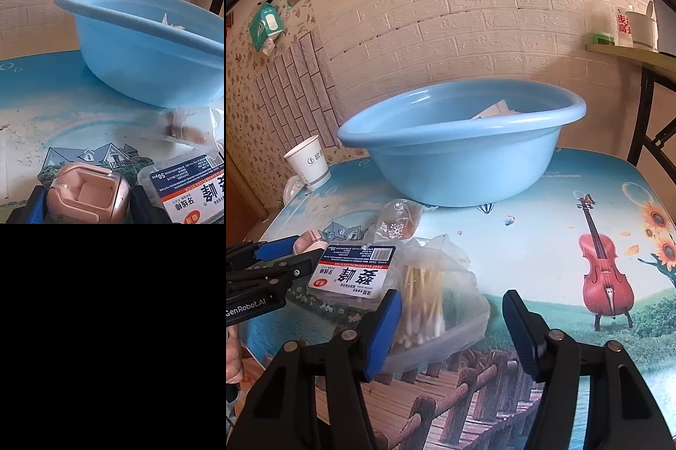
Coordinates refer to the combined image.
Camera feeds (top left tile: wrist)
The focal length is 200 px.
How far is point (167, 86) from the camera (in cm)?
16.1
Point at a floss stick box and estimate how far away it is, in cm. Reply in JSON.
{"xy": [197, 191], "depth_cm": 11.2}
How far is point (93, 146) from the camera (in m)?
0.164
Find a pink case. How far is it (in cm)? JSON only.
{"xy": [88, 203], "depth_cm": 10.5}
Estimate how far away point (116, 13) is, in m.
0.112
